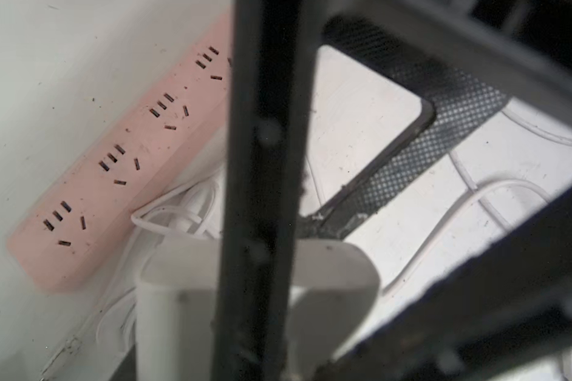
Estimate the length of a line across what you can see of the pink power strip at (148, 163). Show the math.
Physical size: about 4.7 cm
Edges: (112, 128), (169, 184)
Apparent size = sqrt((169 - 112)^2 + (184 - 128)^2) = 80 px
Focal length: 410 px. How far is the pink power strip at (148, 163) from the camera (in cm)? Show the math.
Depth = focal length * physical size / apparent size = 410 * 4.7 / 80 = 24.1 cm
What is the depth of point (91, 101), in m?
0.291
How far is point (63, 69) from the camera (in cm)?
30.2
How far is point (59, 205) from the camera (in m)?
0.235
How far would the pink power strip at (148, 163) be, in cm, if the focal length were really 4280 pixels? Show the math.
Depth = focal length * physical size / apparent size = 4280 * 4.7 / 80 = 251.4 cm
